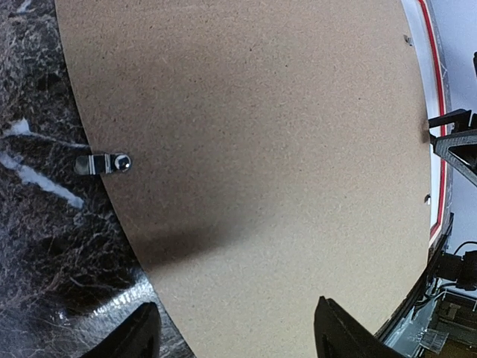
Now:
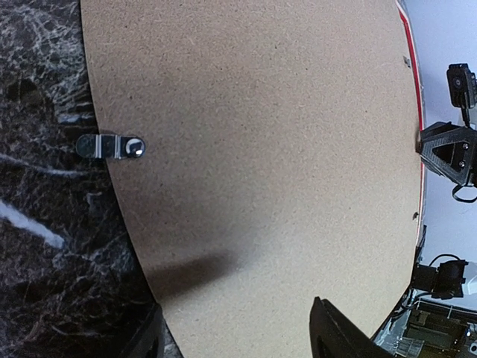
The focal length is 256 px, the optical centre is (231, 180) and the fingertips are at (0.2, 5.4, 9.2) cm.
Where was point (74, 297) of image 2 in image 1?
[91, 251]
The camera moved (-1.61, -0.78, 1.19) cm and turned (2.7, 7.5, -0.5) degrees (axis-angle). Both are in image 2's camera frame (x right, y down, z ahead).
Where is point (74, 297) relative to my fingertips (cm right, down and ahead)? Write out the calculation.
Same point in image 1: (91, 251)
Lens distortion: too large to triangulate
Depth ≈ 7.4 cm
Right of the camera ≈ -5.7 cm
Down from the camera ≈ 4.2 cm
Offset = (right, down, depth) − fingertips = (-5.7, 4.2, 7.4) − (0.2, 5.4, 9.2) = (-5.9, -1.2, -1.8) cm
Between the fingers? no
